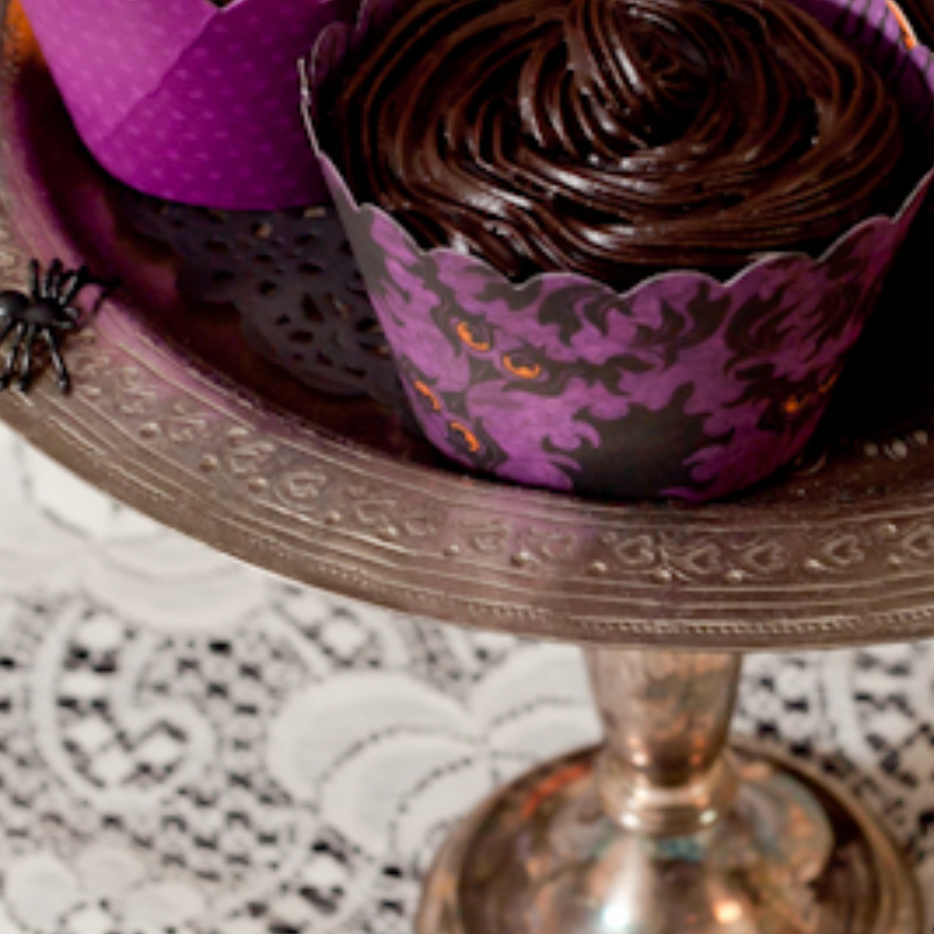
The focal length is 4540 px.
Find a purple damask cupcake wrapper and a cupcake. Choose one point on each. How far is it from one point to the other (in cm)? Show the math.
Purple damask cupcake wrapper: at (655, 334), depth ~ 53.2 cm
Cupcake: at (620, 194), depth ~ 55.1 cm
Gap in the image plane ~ 1.5 cm
Depth gap = 55.1 - 53.2 = 1.9 cm
Total distance = sqrt(gap in the image plane**2 + depth gap**2) = sqrt(1.5**2 + 1.9**2) = 2.4 cm
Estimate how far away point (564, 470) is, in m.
0.55
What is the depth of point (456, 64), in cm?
57.5
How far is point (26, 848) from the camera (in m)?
0.68
